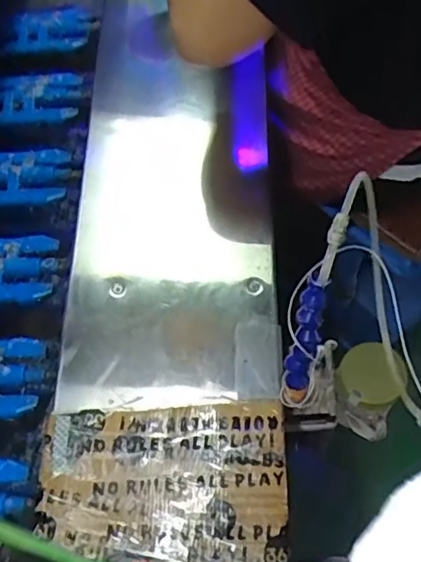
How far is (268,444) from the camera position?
0.577 meters

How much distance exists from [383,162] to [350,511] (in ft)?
2.524

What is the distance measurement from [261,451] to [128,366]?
0.169 m

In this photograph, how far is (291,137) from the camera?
0.929m

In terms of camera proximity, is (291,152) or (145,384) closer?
(145,384)

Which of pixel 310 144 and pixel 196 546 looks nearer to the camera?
pixel 196 546

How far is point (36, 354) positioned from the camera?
698 millimetres

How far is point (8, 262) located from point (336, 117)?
49.8 centimetres

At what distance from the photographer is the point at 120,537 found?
544 millimetres

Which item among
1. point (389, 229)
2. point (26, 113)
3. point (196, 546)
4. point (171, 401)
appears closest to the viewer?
point (196, 546)

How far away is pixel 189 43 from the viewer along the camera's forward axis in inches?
27.20

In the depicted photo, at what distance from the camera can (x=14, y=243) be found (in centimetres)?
76.4

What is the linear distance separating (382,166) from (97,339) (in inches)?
19.62

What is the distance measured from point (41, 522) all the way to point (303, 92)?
687 mm

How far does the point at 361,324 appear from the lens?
1.162 m

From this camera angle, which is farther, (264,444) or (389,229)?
(389,229)

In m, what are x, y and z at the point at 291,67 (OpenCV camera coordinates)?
(0.121, -0.312, 0.887)

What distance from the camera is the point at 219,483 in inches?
22.09

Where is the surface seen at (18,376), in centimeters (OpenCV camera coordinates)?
(-21.4, 10.8, 66.3)

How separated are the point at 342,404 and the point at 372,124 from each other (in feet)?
1.363

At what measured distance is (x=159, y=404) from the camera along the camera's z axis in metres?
0.613

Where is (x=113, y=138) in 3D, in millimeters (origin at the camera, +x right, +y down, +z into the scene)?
(-230, -336, 1441)

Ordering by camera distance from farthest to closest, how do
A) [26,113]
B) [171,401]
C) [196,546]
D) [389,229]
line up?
[389,229]
[26,113]
[171,401]
[196,546]
